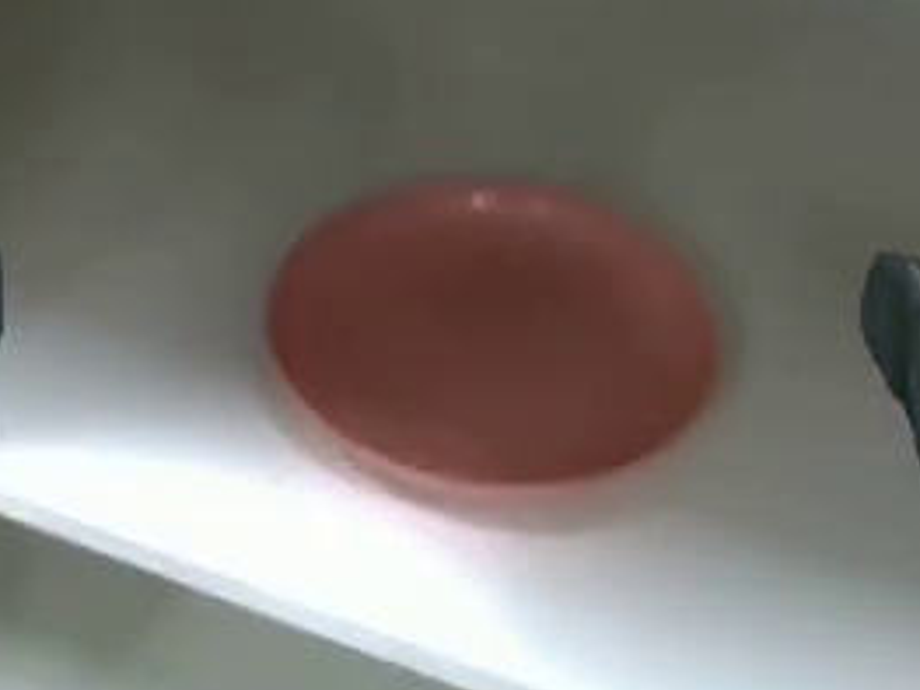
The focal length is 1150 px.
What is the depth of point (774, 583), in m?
0.390
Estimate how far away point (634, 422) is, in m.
0.426
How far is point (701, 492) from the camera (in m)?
0.418
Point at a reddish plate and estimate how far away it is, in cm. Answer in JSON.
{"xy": [487, 323], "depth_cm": 45.6}
